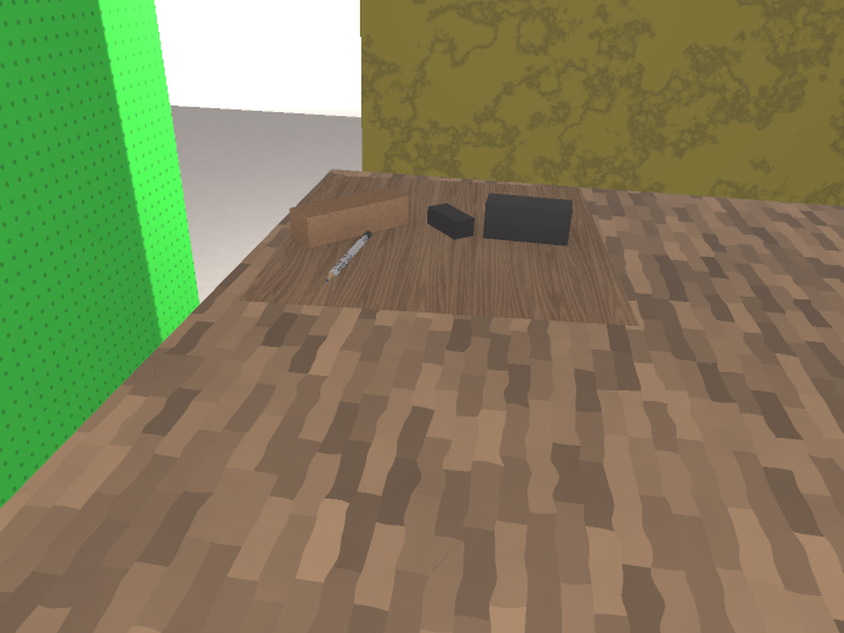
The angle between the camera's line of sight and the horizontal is 29 deg.
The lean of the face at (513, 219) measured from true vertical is 0 deg.
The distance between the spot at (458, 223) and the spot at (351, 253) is 15.0 centimeters.
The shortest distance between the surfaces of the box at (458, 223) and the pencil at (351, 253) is 9.1 centimeters.
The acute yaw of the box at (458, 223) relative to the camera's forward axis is 32 deg.
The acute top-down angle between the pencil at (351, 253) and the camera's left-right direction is 76 deg.
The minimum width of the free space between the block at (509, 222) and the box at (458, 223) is 1.3 centimeters.
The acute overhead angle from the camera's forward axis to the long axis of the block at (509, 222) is 80 deg.
